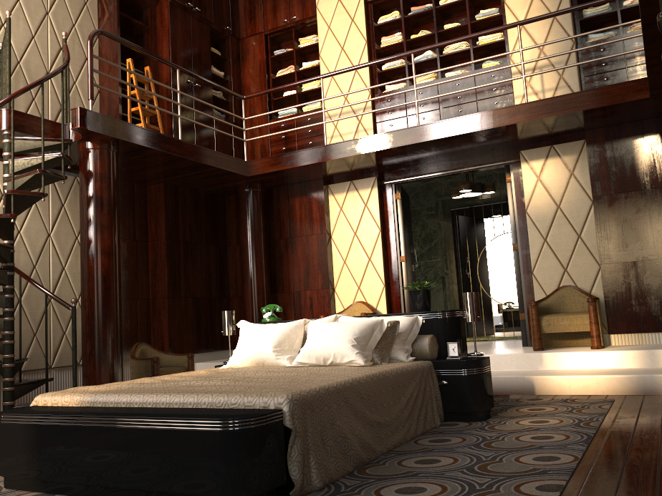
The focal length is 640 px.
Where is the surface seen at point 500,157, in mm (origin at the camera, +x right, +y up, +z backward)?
(1683, 904, -6331)

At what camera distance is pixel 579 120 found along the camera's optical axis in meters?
5.44

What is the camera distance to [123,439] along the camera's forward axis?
2.39 metres

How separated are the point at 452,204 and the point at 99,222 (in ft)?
15.8

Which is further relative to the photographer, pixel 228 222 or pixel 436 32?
pixel 228 222

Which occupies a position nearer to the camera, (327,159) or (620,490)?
(620,490)

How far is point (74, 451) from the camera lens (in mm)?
2512

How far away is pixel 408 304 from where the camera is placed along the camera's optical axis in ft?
22.1

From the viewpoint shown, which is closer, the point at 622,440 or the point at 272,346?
the point at 622,440

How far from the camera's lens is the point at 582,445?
2.92 metres

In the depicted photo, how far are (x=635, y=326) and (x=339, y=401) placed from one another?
3789 millimetres

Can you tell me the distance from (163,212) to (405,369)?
13.3 feet

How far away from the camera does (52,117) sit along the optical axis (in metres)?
5.81

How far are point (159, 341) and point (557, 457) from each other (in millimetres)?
4726

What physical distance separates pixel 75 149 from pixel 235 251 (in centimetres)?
256

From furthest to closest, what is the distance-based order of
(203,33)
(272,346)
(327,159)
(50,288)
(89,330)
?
(203,33), (327,159), (50,288), (89,330), (272,346)

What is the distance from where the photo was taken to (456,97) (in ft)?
21.4

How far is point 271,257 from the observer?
7249 millimetres

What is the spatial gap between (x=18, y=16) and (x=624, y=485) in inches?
230

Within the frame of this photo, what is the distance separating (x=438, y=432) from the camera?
3443 mm

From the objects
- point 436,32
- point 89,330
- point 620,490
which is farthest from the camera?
point 436,32

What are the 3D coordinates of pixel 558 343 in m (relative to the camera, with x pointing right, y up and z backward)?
(2.03, -0.85, -5.72)

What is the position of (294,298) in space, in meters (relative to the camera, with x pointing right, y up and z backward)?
(-0.40, -0.57, -7.07)
